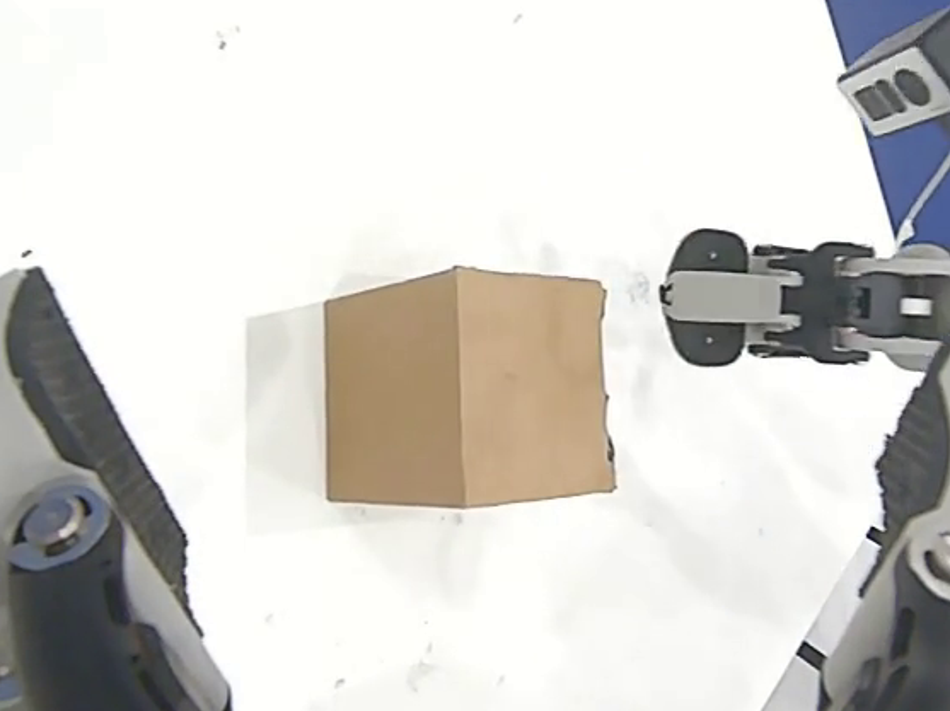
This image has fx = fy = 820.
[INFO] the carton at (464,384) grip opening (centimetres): 10.9
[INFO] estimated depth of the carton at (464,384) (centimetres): 27.8
